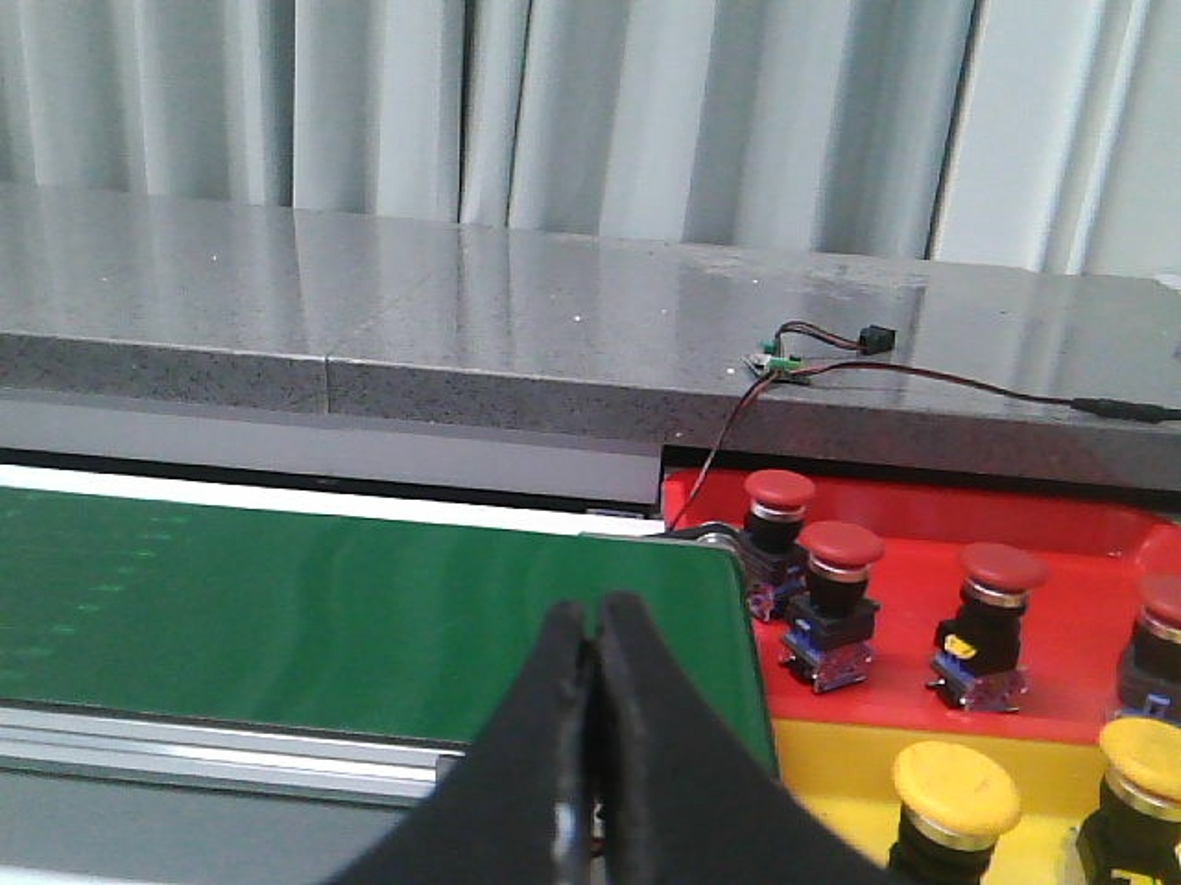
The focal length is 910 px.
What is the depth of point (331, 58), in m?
1.185
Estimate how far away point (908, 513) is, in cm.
59.5
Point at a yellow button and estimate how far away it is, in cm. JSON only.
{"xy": [945, 782], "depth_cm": 28.3}
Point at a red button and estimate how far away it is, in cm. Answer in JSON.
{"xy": [842, 544], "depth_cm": 42.2}
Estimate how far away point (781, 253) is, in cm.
112.8
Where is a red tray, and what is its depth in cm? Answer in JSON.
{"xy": [1097, 548], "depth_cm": 59.2}
